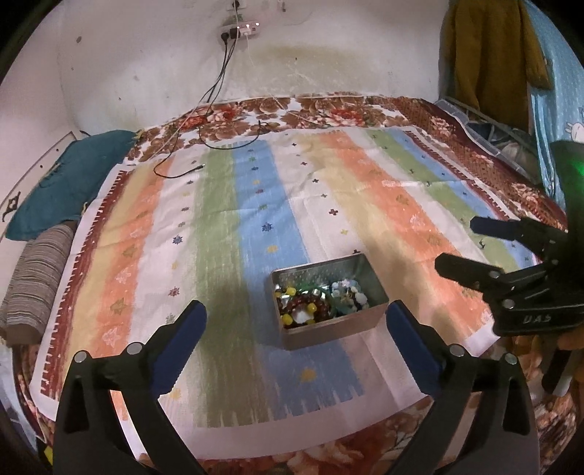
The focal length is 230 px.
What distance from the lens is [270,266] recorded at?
1.233ft

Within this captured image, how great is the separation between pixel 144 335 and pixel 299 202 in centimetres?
39.7

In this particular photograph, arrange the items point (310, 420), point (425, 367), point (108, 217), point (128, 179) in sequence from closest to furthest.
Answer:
point (425, 367) < point (310, 420) < point (108, 217) < point (128, 179)

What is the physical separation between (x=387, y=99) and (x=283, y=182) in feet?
2.87

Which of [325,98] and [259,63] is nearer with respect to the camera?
[259,63]

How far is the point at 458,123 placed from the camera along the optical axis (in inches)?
33.44

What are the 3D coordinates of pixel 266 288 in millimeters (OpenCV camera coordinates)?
(-45, 74, 345)

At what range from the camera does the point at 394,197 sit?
49.7 centimetres

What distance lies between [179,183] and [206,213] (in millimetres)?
182

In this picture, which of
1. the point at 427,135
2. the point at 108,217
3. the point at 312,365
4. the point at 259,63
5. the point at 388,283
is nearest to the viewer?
the point at 312,365

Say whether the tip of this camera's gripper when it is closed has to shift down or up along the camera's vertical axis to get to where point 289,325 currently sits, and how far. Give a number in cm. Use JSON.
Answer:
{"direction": "down", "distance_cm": 7.5}

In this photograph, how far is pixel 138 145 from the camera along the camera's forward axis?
0.72m

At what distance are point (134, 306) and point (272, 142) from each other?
628mm

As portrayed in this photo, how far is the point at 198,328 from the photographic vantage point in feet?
0.32

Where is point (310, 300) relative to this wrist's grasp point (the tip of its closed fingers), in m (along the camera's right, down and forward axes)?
(0.023, 0.053, 0.193)

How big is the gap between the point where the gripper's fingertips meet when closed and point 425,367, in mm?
83

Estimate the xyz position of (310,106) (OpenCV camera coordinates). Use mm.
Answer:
(63, -588, 857)

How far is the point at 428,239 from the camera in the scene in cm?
41.2

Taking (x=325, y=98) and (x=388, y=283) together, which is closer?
(x=388, y=283)

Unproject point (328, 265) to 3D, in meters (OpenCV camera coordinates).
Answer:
(0.046, 0.035, 0.313)

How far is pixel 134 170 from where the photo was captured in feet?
2.10

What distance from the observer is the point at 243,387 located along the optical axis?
0.23 metres

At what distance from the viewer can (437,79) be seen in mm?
877

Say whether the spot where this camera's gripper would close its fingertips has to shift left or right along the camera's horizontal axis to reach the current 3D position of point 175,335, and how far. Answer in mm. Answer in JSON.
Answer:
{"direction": "left", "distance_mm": 51}

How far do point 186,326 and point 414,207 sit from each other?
1.725 ft

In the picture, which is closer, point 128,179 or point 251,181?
point 251,181

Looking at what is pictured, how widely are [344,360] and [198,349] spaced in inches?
7.88
